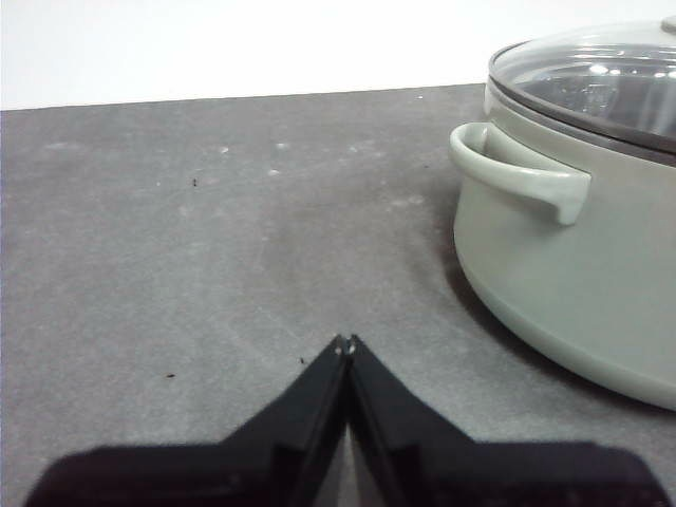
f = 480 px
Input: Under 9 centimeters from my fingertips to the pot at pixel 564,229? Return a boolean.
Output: False
